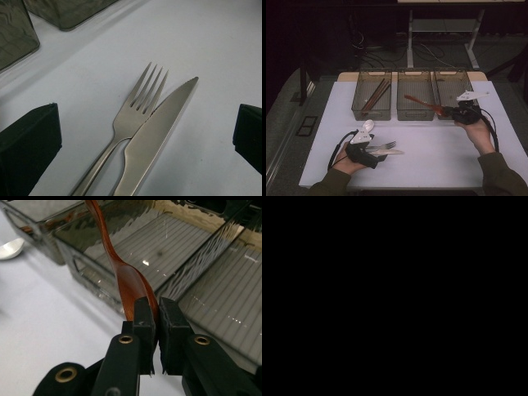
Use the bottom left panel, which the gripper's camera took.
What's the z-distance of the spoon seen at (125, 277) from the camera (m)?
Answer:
0.135 m
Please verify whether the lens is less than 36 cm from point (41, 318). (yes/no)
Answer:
Yes
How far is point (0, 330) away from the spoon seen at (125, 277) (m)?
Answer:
0.192 m
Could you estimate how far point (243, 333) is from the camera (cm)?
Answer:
20.6 cm
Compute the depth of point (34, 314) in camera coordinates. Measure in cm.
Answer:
23.7 cm
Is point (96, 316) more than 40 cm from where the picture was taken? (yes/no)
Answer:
No
